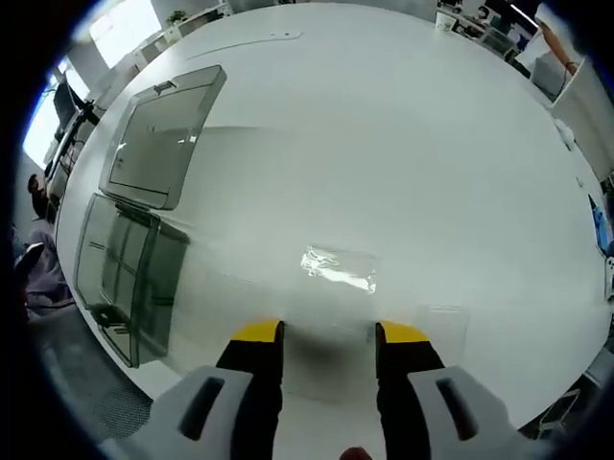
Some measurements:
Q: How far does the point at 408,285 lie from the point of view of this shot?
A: 12.7 centimeters
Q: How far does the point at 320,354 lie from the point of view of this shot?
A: 11.6 centimeters
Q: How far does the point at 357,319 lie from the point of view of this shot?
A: 12.2 centimeters
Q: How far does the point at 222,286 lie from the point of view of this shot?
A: 12.9 centimeters
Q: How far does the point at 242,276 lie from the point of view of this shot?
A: 13.1 centimeters
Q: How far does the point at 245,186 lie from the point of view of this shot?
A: 15.1 centimeters
